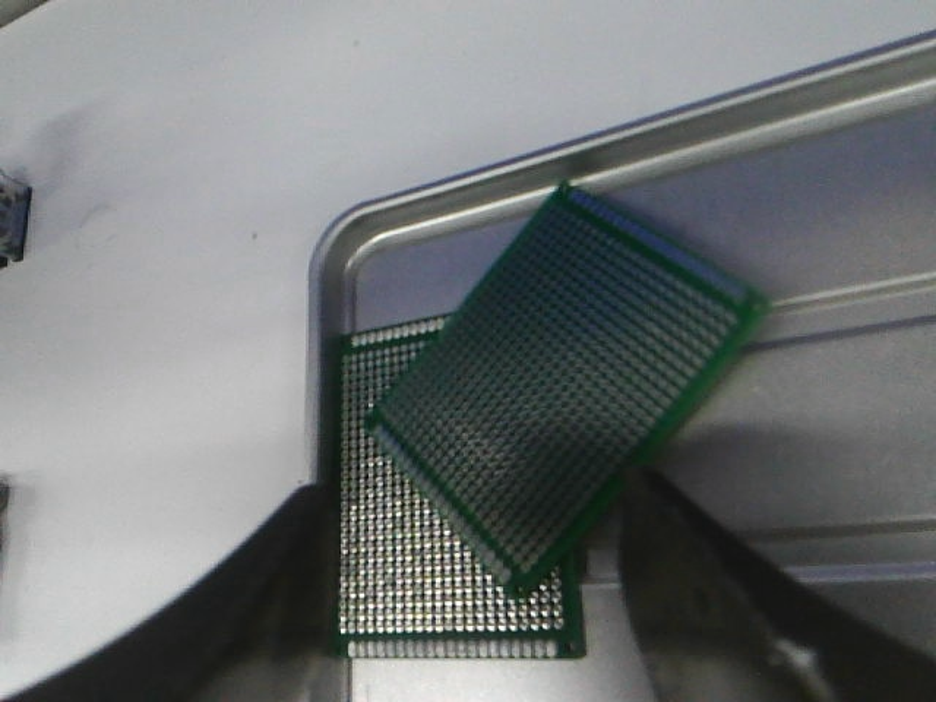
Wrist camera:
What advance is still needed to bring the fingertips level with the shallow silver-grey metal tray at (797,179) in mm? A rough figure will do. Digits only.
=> 63
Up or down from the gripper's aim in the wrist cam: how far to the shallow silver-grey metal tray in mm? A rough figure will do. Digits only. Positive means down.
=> -47
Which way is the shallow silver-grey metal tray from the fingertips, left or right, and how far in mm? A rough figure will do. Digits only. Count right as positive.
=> 69
